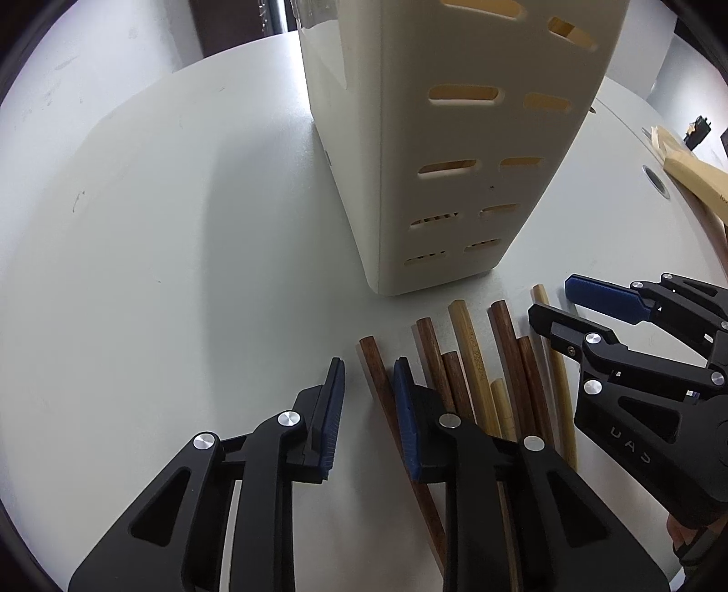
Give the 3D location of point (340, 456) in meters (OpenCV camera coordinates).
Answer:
(-0.013, 0.074, 0.120)

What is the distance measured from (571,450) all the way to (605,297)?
0.277 ft

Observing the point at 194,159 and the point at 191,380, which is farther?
the point at 194,159

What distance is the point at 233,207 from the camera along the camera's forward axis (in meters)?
0.18

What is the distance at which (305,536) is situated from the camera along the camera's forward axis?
0.10m

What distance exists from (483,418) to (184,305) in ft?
0.59

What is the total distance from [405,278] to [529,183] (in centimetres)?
6.8

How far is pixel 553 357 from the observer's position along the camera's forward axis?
12.7 cm

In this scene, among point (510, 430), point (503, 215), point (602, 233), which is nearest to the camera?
point (503, 215)

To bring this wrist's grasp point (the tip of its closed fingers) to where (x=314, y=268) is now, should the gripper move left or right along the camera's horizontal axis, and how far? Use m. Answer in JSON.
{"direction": "left", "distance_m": 0.030}

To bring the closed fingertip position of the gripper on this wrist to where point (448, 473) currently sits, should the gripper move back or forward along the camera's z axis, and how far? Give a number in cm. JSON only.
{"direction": "back", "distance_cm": 6.8}

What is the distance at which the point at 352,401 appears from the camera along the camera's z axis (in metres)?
0.13

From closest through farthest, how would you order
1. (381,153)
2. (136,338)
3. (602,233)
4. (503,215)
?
(381,153) → (503,215) → (136,338) → (602,233)

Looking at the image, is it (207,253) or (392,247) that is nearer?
(392,247)

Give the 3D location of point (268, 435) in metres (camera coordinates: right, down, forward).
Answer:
(-0.028, 0.037, 0.069)

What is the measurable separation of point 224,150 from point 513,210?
0.24m

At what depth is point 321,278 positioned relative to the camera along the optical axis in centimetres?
15.4

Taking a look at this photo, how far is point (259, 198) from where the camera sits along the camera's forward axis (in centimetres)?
17.7

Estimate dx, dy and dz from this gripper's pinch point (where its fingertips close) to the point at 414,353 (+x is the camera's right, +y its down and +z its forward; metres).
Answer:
(0.024, -0.009, 0.007)

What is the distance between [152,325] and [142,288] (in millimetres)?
33

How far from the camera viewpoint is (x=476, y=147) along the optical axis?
2.40 inches

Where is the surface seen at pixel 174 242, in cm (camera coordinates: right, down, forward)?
(-14.1, -4.3, 16.6)

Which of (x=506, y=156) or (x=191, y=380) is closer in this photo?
(x=506, y=156)

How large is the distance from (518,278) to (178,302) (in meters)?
0.21

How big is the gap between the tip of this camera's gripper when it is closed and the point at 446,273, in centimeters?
6.2

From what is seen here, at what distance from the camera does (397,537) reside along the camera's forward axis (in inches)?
4.00

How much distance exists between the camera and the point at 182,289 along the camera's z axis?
0.15 meters
